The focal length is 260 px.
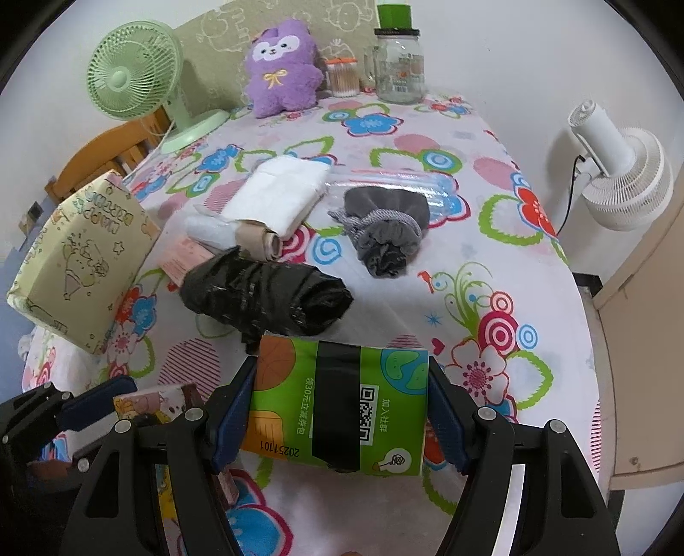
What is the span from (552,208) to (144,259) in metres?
0.976

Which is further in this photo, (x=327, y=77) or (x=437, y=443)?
(x=327, y=77)

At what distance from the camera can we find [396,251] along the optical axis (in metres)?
0.154

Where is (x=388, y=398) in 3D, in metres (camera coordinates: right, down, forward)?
(0.019, 0.040, 0.094)

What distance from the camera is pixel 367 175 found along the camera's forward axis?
19.3 cm

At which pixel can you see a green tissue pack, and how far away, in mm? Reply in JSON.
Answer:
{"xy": [338, 402], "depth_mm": 95}

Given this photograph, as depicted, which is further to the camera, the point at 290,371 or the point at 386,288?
the point at 386,288

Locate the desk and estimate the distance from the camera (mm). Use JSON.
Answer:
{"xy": [492, 300], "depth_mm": 153}

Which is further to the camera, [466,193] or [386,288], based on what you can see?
[466,193]

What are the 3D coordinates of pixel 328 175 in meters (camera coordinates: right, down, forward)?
(-0.011, -0.105, 0.220)

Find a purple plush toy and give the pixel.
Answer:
[280, 69]

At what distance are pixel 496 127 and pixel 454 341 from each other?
602 mm

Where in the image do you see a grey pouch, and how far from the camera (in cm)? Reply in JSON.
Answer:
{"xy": [385, 231], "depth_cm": 14.8}

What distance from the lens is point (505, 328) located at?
14.1 cm

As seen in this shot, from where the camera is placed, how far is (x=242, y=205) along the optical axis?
19.8 centimetres

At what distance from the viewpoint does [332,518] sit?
0.100 metres

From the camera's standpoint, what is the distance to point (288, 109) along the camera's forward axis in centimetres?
38.3

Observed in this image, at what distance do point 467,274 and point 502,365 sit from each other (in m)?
0.066

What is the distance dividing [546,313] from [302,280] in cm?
16.3

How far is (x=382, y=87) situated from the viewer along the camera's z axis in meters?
0.339

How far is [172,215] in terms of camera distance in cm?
25.9
